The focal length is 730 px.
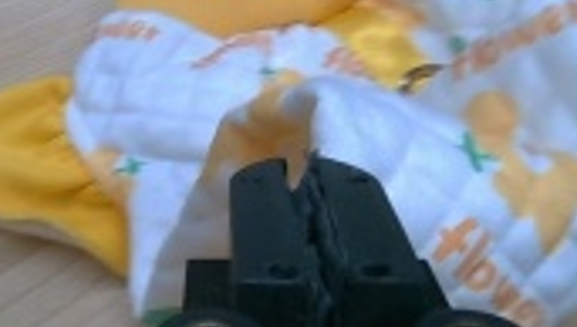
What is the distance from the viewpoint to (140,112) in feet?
0.633

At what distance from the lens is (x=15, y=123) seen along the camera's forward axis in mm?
197

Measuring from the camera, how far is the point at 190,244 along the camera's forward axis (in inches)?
6.30

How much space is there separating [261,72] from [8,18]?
0.091 metres

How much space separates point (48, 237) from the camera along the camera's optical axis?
0.624ft

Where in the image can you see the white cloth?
[453, 96]

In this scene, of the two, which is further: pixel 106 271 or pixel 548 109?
pixel 106 271

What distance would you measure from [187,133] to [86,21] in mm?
73

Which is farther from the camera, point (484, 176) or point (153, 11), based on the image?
point (153, 11)

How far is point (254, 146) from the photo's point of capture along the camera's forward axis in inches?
5.58

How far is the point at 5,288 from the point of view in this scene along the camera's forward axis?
18.0 cm

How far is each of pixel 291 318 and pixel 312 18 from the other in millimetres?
166

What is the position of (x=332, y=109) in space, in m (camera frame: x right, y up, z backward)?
(0.007, 0.009, -0.120)

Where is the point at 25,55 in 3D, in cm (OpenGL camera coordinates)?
(-8.3, 3.4, -22.5)

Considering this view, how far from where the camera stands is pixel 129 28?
205 millimetres

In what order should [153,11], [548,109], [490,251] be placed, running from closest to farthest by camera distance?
[490,251]
[548,109]
[153,11]

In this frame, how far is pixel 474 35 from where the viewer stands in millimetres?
227

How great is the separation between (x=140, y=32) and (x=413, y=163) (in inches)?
4.39
